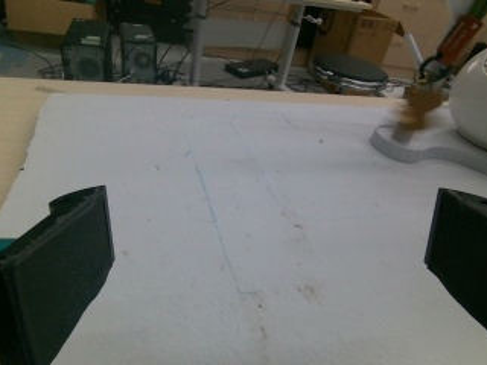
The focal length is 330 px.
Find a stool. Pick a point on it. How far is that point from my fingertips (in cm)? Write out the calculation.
Where the fingertips would meet: at (264, 204), depth ≈ 11.4 cm
Stool: at (346, 72), depth ≈ 125.9 cm
Ahead = object depth − fingertip depth = 125.9 − 11.4 = 114.5 cm
Right of the fingertips ≈ 41.1 cm
Down from the fingertips ≈ -42.9 cm
Distance = √(ahead² + right² + down²) = √(114.5² + 41.1² + (-42.9)²) = 129.0 cm
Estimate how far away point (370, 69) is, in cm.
135.3
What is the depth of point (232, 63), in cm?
242.9
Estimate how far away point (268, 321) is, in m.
0.182
